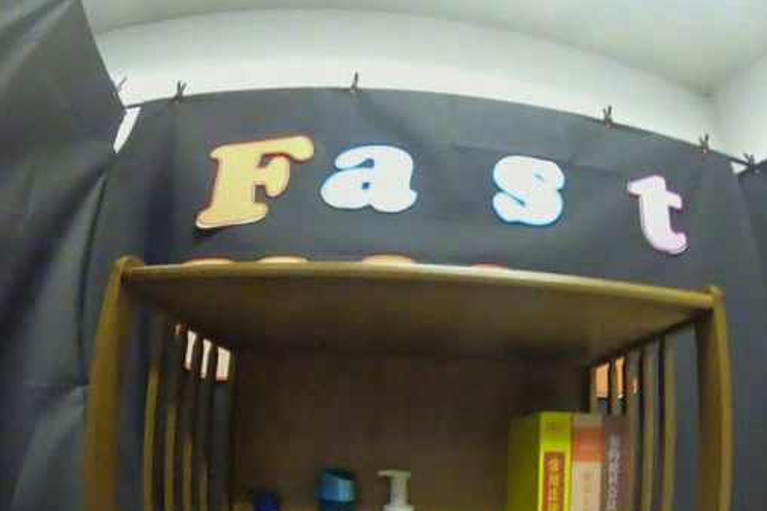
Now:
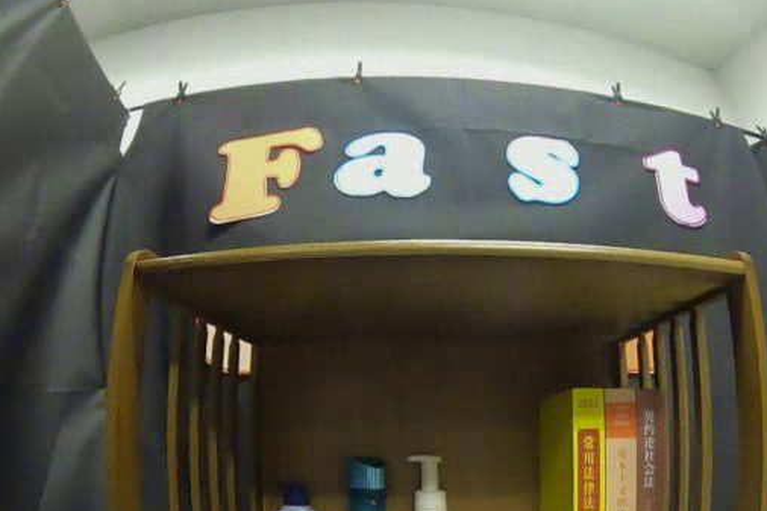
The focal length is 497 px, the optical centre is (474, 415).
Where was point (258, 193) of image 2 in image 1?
[246, 200]
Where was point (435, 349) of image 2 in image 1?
[410, 366]
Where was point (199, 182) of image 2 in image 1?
[189, 185]
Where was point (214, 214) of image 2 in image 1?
[201, 218]
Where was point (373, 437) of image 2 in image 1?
[344, 450]
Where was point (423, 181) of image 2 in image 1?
[409, 196]
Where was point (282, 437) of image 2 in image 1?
[256, 445]
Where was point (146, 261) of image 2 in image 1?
[133, 268]
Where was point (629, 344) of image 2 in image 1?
[600, 370]
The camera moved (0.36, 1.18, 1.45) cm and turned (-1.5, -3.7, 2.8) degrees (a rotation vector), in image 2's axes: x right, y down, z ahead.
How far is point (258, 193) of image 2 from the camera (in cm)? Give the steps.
Match in image 1: (246, 200)
Lens distortion: too large to triangulate
Estimated depth ~ 108.6 cm
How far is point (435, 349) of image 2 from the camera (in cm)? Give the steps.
Match in image 1: (410, 366)
Lens distortion: too large to triangulate
Estimated depth ~ 75.2 cm
